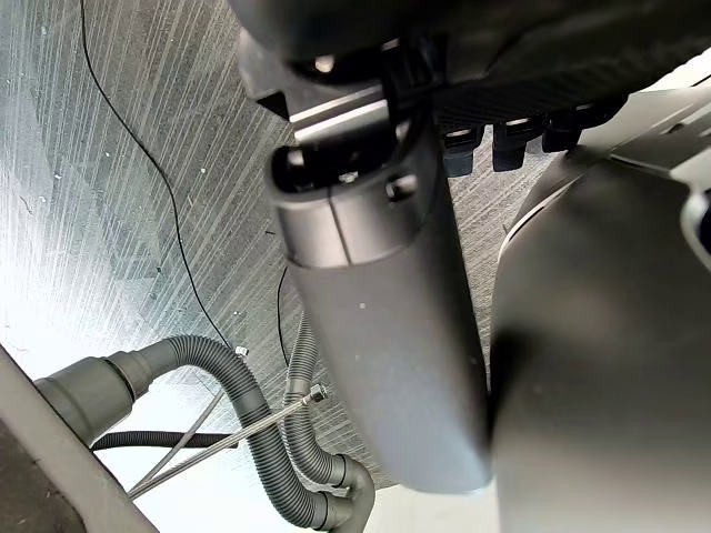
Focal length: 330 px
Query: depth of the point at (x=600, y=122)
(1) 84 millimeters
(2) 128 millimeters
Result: (1)
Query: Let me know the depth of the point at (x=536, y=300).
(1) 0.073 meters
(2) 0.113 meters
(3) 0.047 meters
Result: (1)
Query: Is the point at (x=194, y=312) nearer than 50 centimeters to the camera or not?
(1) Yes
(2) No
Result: (2)
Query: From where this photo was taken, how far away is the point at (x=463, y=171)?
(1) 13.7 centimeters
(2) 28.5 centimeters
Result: (1)
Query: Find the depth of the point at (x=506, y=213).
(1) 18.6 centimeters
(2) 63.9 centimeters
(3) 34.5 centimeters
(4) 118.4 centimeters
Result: (2)
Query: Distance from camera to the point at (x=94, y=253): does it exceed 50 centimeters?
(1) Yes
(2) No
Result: (1)
